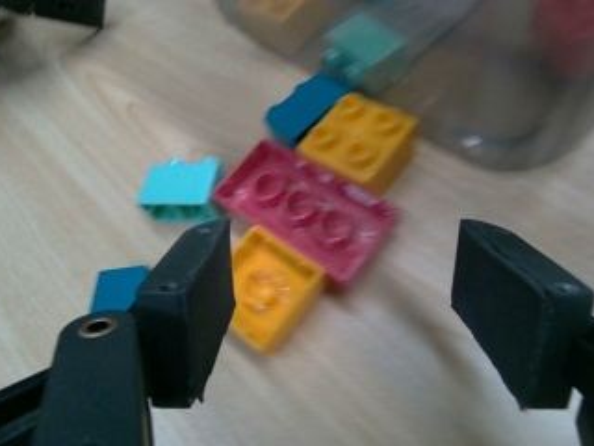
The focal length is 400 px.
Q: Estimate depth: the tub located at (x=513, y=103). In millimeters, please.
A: Looking through the camera, the tub located at (x=513, y=103) is about 121 millimeters away.
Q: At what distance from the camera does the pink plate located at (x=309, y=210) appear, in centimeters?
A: The camera sees the pink plate located at (x=309, y=210) at a depth of 14.4 centimeters.
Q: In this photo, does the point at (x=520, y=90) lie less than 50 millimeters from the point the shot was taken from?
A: No
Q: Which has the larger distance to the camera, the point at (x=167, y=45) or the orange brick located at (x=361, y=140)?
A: Comparing the point at (x=167, y=45) with the orange brick located at (x=361, y=140), the object at greater depth is the point at (x=167, y=45).
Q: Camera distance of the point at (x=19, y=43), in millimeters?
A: Looking through the camera, the point at (x=19, y=43) is about 285 millimeters away.
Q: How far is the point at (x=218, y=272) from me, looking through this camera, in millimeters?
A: The distance between the lens and the point at (x=218, y=272) is 87 millimeters.
